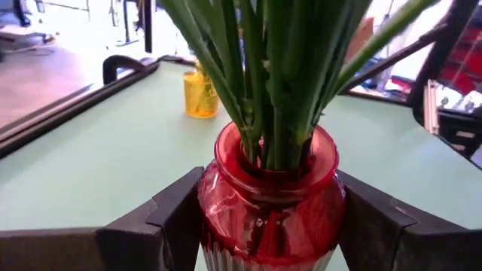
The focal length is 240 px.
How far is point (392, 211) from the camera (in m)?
0.066
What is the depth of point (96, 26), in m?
3.937
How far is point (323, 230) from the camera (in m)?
0.074
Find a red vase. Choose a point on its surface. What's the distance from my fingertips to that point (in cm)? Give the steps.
Where the fingertips would meet: pixel (266, 180), depth ≈ 11.0 cm
Red vase: pixel (273, 211), depth ≈ 7.2 cm
Ahead = object depth − fingertip depth = 7.2 − 11.0 = -3.8 cm
Right of the fingertips ≈ -0.1 cm
Down from the fingertips ≈ 0.3 cm
Distance = √(ahead² + right² + down²) = √((-3.8)² + (-0.1)² + 0.3²) = 3.8 cm
